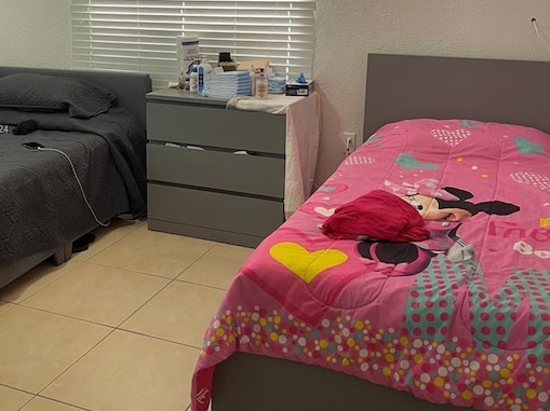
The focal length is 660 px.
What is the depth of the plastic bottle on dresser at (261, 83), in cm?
324.4
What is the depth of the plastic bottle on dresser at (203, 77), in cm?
338.7
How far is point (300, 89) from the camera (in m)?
3.262
